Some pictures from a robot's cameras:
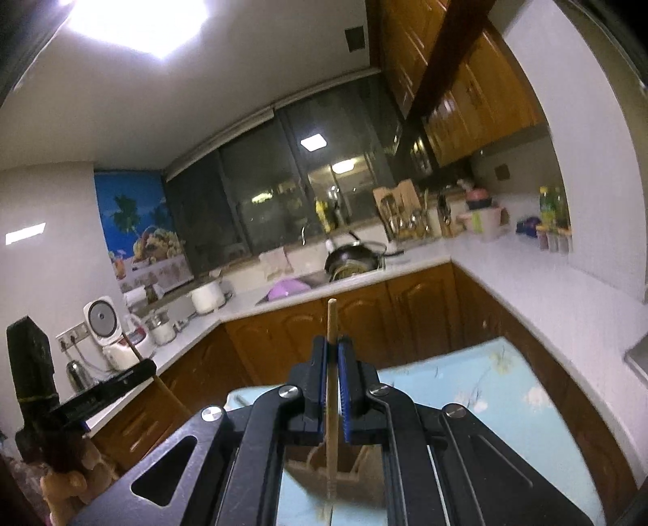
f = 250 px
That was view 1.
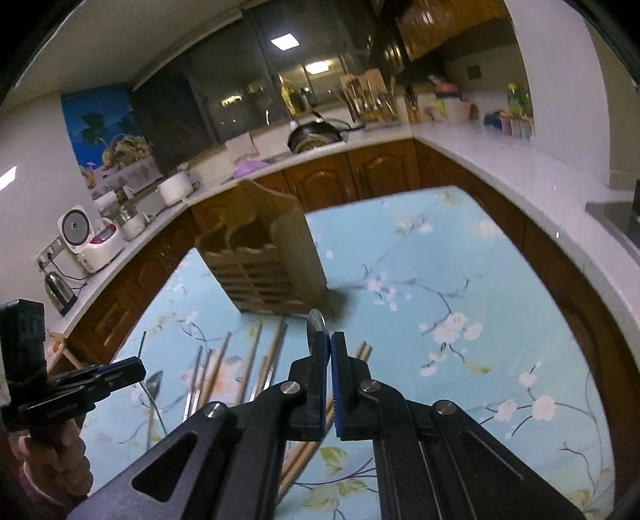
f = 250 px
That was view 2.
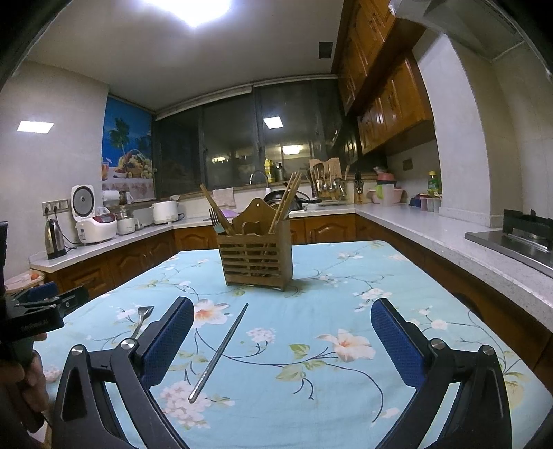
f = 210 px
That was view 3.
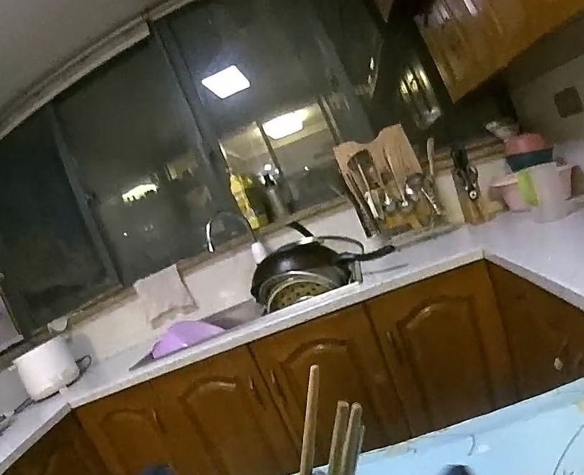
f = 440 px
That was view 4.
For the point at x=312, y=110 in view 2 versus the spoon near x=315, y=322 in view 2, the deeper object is the point at x=312, y=110 in view 2.
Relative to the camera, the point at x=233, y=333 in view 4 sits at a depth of 1212 millimetres.
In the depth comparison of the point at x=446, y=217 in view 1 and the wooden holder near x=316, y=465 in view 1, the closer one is the wooden holder near x=316, y=465 in view 1.
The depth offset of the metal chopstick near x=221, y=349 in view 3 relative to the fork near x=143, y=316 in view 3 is -59 millimetres.
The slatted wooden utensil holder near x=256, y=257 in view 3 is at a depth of 397 millimetres.
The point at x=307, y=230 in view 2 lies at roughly 289 millimetres from the camera.
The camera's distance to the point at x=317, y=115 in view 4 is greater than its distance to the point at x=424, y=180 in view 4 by 384 millimetres.
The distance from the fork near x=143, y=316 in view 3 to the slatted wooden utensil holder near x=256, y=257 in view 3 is 237 millimetres.
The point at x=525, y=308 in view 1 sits 454 millimetres from the camera.
